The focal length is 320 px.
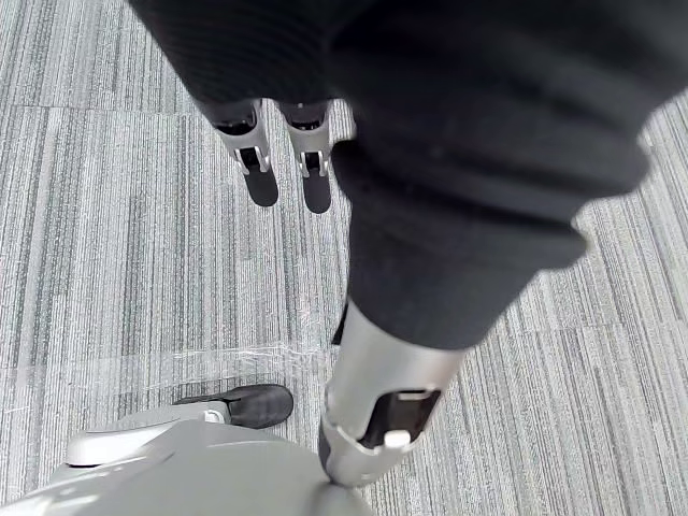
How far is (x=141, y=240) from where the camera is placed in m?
0.547

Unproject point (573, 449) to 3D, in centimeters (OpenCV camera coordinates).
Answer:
(46.5, 38.4, 68.9)

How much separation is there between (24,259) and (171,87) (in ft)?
1.274

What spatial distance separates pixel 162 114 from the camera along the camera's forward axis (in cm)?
60.5

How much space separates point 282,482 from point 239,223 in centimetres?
52.9

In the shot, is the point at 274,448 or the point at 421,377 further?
the point at 274,448

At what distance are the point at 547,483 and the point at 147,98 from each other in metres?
1.072

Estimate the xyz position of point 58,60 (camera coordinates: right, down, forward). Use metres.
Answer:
(-0.531, -0.373, 0.578)

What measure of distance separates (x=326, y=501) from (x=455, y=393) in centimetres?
58.9

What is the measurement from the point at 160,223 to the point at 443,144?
2.048ft

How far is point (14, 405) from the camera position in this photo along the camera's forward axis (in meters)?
0.459

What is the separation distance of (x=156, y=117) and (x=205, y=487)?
67.3cm

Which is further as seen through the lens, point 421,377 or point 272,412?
point 272,412

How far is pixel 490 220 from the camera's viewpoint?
44mm

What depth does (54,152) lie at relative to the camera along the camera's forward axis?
54.5 cm

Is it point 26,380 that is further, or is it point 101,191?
point 101,191

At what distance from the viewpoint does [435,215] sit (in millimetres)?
45

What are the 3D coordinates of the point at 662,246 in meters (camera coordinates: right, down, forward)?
(0.915, -0.063, 0.964)

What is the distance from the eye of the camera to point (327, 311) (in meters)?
0.601

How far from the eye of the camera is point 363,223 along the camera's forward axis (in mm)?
54

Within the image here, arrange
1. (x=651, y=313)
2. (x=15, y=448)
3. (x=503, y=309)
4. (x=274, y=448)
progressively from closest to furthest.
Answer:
1. (x=503, y=309)
2. (x=274, y=448)
3. (x=15, y=448)
4. (x=651, y=313)

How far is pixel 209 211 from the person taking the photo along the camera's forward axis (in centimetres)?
58.5

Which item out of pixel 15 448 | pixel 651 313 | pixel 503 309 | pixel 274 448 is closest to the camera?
pixel 503 309
